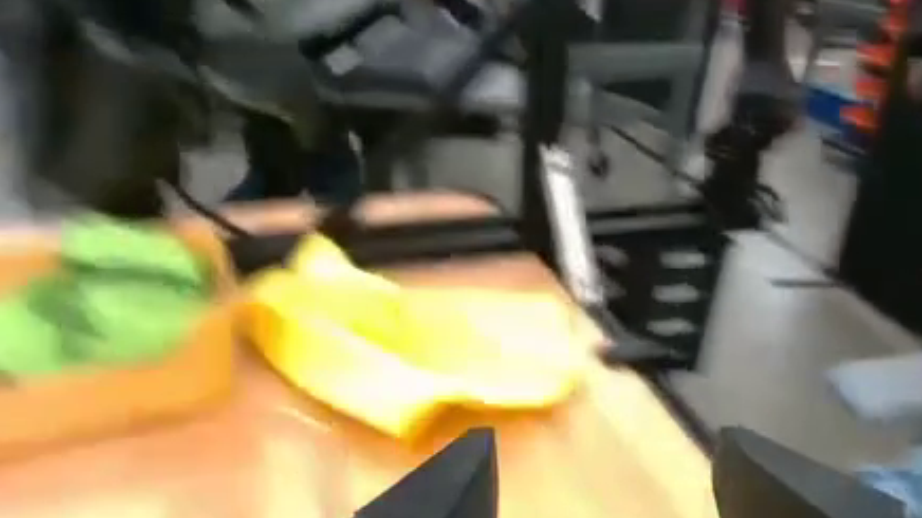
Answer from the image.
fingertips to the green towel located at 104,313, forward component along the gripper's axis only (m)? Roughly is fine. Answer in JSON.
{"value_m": 0.30}

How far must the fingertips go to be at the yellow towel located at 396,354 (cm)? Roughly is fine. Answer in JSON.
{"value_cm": 39}

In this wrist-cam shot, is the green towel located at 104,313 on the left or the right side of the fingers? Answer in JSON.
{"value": "left"}

